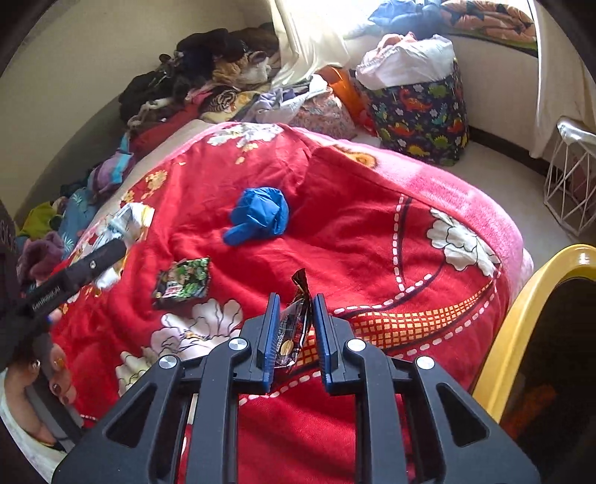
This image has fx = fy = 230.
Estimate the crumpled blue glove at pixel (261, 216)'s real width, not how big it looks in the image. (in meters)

0.062m

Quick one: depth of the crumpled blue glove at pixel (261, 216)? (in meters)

0.213m

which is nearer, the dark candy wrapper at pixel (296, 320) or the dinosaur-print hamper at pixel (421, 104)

the dark candy wrapper

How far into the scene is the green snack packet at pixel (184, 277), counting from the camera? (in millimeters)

208mm

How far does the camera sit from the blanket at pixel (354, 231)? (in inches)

7.7in

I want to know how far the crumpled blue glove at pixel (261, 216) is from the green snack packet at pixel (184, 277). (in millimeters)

99mm

